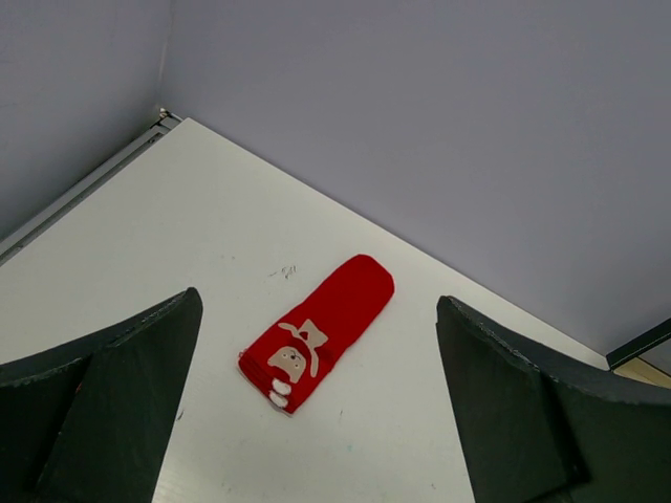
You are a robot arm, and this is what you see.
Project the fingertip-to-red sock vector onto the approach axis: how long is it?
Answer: About 0.13 metres.
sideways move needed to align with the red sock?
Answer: Roughly 0.03 metres left for the red sock.
